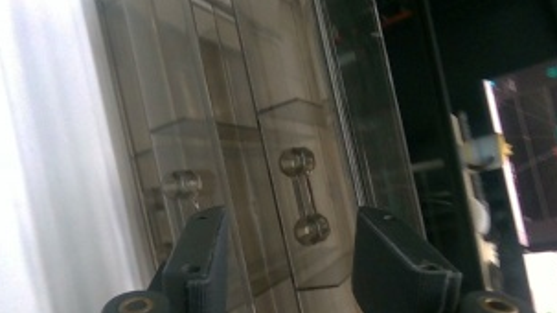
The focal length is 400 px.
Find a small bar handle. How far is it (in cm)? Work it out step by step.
Location: (302, 194)
Opposite edges: (293, 147), (315, 244)
Size in the image = sqrt((315 - 293)^2 + (244 - 147)^2) = 99 px
Real size ≈ 3.7 cm
Depth = focal length * real size / size in the image = 400 * 3.7 / 99 = 14.9 cm
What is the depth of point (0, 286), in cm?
13.5
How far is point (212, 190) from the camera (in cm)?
15.1
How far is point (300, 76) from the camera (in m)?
0.148
